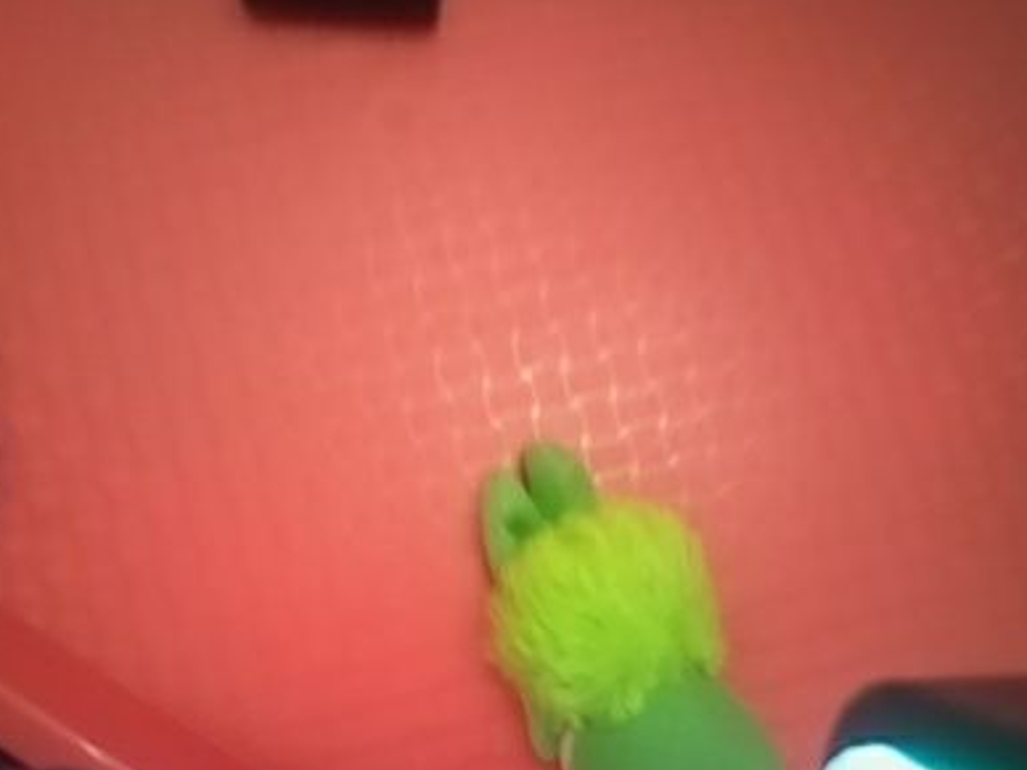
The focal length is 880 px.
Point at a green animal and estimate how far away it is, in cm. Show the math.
Location: (604, 620)
Edge pixels: (514, 684), (716, 607)
Apparent span = sqrt((716 - 514)**2 + (684 - 607)**2) = 216 px
Actual span ~ 3.9 cm
Distance = focal length * actual span / apparent span = 880 * 3.9 / 216 = 15.9 cm
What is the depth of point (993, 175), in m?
0.192
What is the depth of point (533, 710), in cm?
16.1
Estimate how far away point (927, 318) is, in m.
0.188
